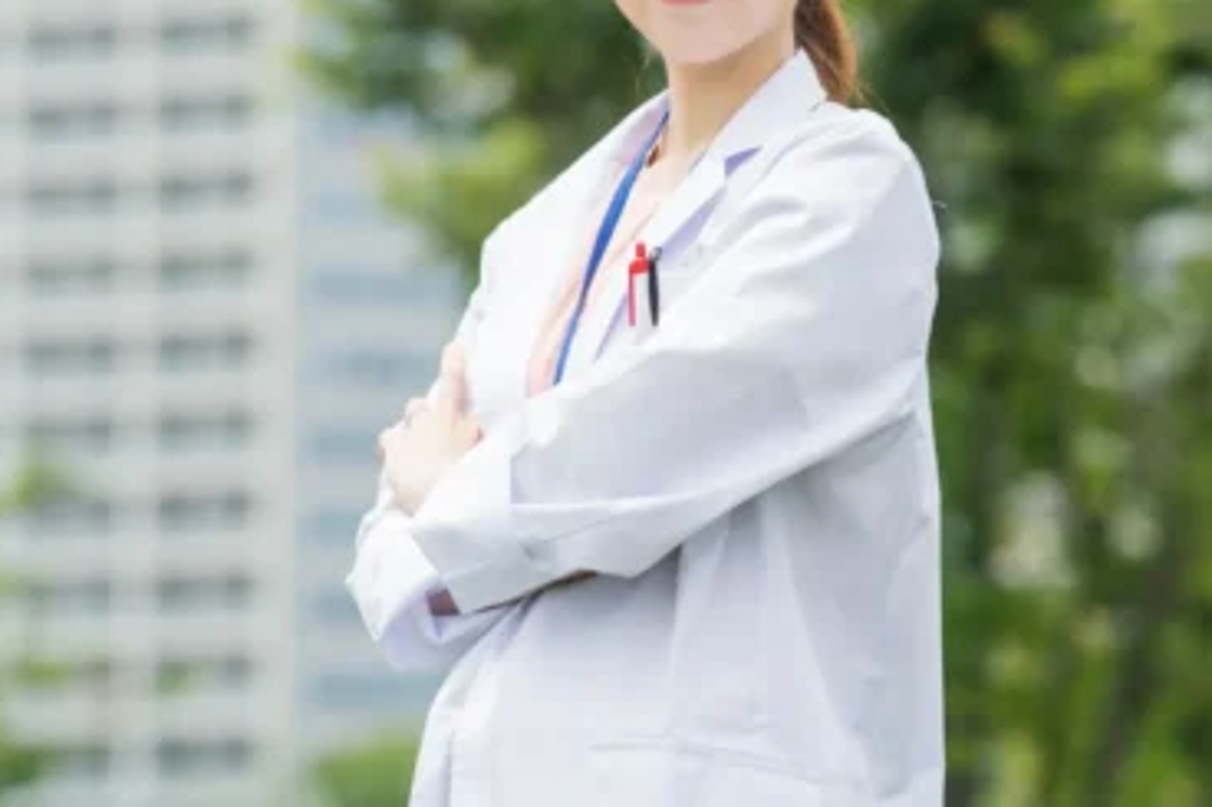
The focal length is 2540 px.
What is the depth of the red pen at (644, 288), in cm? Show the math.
Opposite edges: (636, 243), (638, 324)
True span across the view ≈ 6.7 cm
Span in pixels = √((638 − 636)² + (324 − 243)²) = 81 px
Distance from the camera = focal length × true span ÷ span in pixels = 2540 × 6.7 ÷ 81 = 210.1 cm
